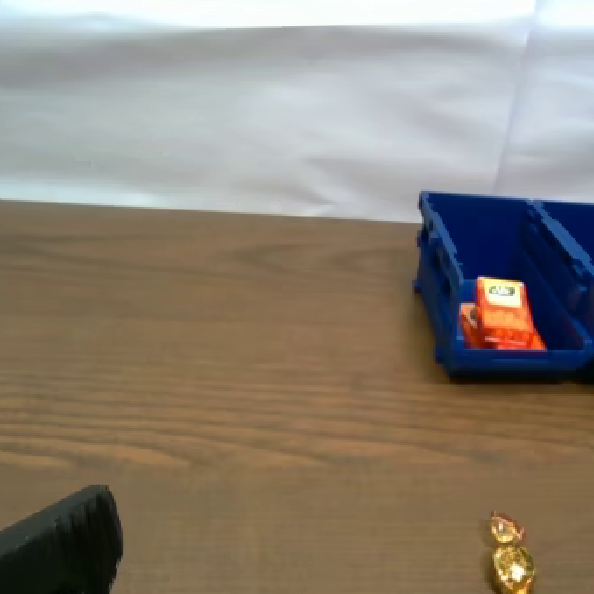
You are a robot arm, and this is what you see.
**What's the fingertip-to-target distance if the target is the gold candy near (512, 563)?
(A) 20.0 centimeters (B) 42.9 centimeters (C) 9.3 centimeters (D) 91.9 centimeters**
A

